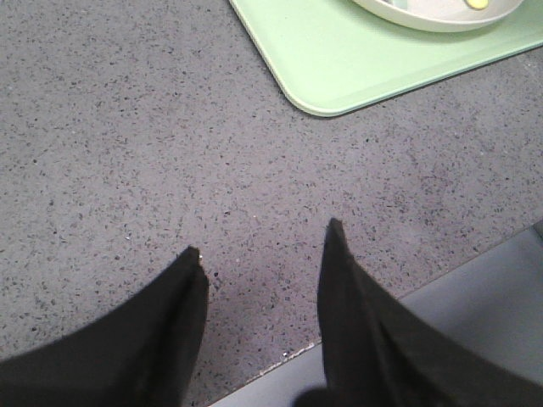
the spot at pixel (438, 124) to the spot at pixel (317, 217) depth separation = 2 inches
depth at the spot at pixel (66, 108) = 12 inches
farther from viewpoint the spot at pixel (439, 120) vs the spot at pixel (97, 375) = the spot at pixel (439, 120)
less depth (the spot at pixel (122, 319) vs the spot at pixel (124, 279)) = the spot at pixel (122, 319)
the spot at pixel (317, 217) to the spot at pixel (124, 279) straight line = 5 inches
